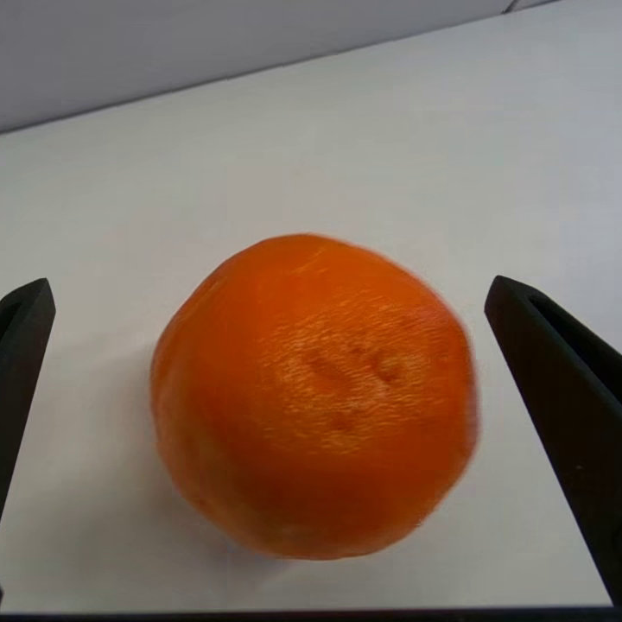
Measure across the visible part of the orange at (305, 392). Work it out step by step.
Real size ~ 6.7 cm
Edges: (189, 298), (439, 500)
Size in pixels = sqrt((439 - 189)**2 + (500 - 298)**2) = 321 px
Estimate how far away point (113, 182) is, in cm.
19.4
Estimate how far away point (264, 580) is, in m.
0.160
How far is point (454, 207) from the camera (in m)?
0.230
